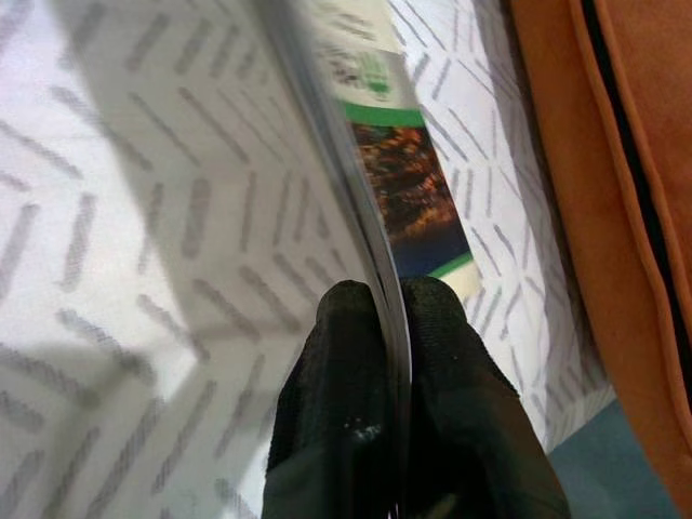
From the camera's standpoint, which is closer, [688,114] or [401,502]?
[401,502]

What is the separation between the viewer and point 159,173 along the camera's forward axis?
0.519 ft

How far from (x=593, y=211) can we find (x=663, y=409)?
0.11m

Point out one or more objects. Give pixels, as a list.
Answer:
- book (404, 195)

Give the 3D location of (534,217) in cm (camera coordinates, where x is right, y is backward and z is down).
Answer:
(12.3, -28.7, -2.8)

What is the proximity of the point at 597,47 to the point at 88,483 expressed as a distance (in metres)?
0.30

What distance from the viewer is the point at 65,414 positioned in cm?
13.0

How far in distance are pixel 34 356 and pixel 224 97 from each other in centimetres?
11.6

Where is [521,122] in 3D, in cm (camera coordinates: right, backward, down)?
(11.7, -29.3, -9.3)

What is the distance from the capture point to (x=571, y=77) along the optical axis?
0.25 meters

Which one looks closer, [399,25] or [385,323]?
[385,323]

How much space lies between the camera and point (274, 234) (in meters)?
0.18

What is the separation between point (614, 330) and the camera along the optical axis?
0.838ft

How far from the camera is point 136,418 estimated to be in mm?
141

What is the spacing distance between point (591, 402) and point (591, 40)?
0.799 feet

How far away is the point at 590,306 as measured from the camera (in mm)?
273

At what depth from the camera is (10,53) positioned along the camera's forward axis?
0.14m

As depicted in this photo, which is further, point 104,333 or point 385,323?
point 104,333
